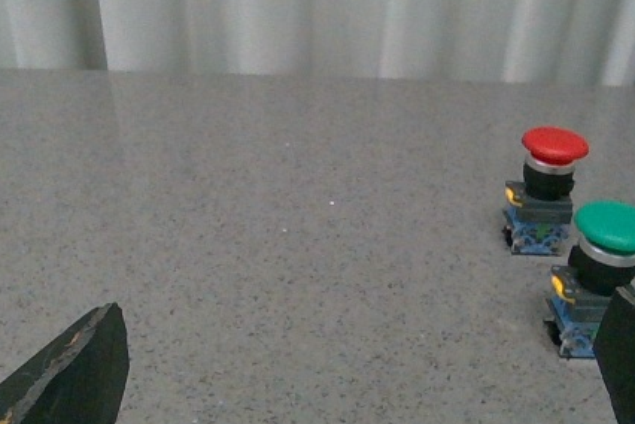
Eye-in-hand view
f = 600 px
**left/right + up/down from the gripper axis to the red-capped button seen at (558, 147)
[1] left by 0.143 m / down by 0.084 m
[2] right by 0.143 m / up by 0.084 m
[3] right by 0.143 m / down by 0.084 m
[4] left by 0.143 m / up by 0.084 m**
[3]

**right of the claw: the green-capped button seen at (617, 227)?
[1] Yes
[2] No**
[1]

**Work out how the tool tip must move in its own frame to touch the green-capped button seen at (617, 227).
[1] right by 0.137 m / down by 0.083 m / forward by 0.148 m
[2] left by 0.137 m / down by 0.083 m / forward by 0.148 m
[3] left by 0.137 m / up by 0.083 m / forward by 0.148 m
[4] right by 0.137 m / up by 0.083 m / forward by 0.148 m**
[1]

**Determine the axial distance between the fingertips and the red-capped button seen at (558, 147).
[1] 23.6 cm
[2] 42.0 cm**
[1]

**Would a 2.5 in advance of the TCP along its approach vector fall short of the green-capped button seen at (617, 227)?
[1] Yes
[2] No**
[1]

